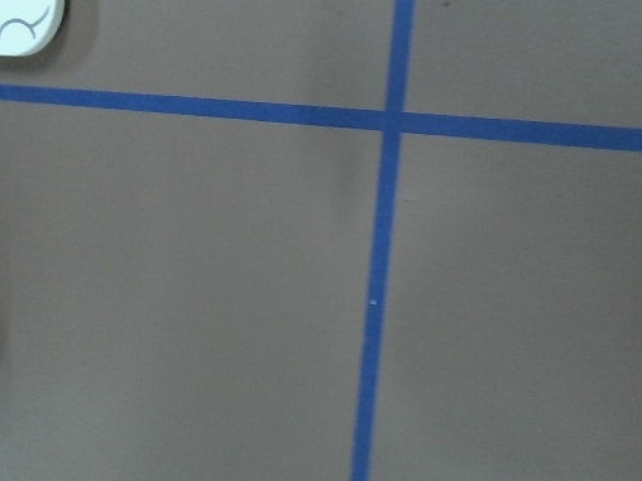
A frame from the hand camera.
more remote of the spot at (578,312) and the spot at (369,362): spot at (369,362)
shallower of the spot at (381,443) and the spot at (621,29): spot at (621,29)
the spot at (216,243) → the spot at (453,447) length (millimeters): 168
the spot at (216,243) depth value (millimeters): 334
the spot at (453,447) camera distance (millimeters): 295
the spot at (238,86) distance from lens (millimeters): 318
